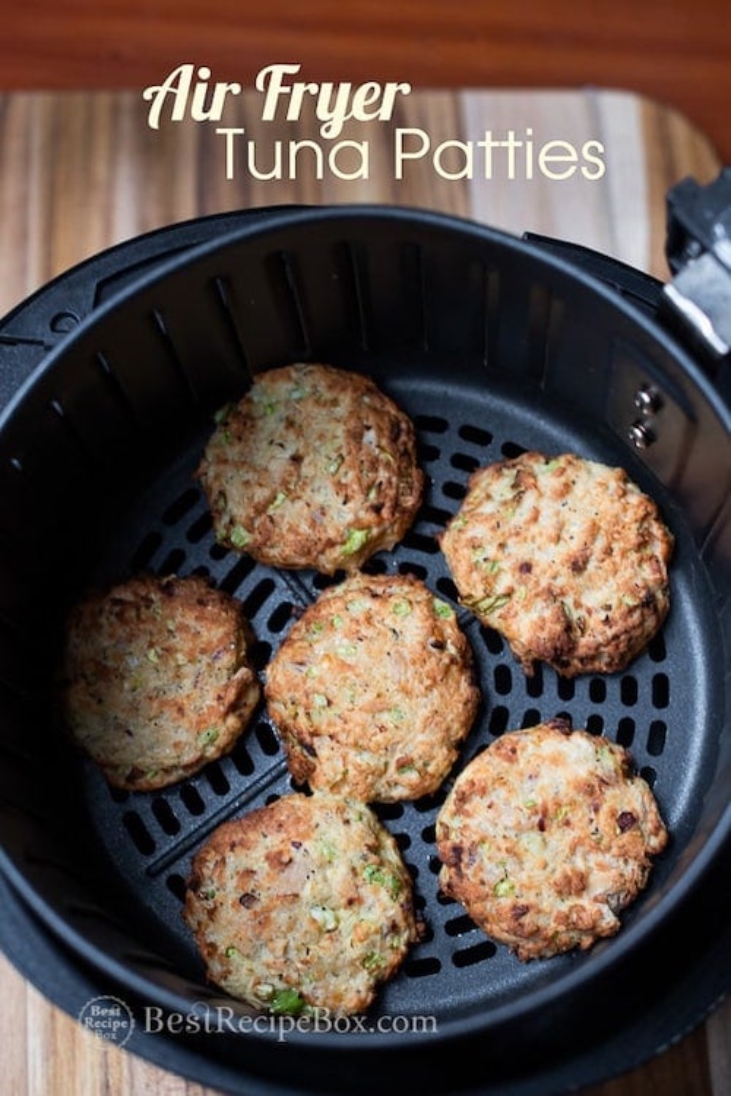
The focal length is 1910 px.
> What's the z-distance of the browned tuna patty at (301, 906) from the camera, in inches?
Its depth is about 21.3 in.
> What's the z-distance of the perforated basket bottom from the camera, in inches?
About 22.6 in.
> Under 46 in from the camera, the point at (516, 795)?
Yes.
